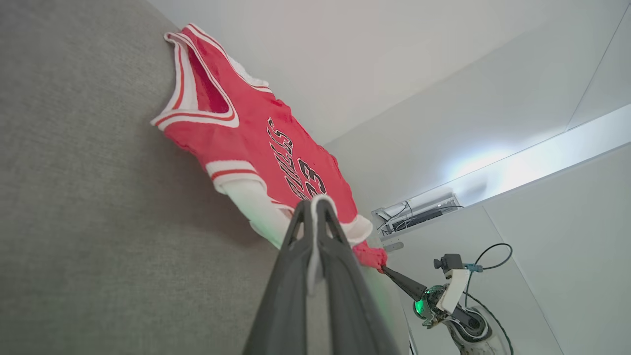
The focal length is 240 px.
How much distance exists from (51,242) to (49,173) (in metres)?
0.041

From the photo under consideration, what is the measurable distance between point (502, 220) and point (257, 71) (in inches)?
44.92

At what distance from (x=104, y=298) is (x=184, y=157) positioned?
0.120 metres

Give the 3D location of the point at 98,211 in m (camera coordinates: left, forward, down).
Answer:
(0.132, 0.143, 0.027)

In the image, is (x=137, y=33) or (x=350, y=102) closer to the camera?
(x=137, y=33)

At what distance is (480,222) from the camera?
107.8cm

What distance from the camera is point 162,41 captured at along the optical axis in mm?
277

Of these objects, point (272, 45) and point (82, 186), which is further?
point (272, 45)

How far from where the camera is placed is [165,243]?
6.62 inches

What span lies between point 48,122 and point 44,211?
59 mm

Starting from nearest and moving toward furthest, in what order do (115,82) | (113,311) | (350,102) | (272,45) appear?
(113,311), (115,82), (272,45), (350,102)

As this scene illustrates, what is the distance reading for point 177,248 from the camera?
17.4 cm

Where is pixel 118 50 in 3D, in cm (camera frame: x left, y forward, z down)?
(18.1, 21.7, -10.9)

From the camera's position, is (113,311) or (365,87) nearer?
(113,311)

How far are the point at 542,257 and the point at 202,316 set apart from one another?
1204mm

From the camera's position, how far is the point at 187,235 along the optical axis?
0.184m

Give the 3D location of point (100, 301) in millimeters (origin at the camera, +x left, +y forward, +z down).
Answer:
(117, 126, 73)

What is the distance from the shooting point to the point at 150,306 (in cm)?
14.5

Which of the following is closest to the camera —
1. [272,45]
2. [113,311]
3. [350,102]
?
[113,311]

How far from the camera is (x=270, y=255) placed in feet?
0.822

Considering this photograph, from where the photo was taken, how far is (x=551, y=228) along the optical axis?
909mm

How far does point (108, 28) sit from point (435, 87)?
708 millimetres

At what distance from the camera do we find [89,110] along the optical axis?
0.168m
